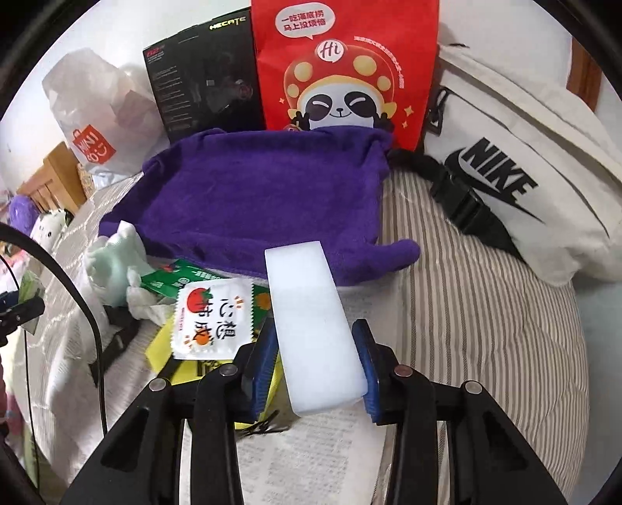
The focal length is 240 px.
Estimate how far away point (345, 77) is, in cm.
22.9
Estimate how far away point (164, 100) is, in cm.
27.9
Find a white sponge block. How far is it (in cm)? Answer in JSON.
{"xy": [325, 376], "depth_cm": 7.8}
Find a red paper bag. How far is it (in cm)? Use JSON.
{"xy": [335, 62], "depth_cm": 21.7}
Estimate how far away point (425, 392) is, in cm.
6.2
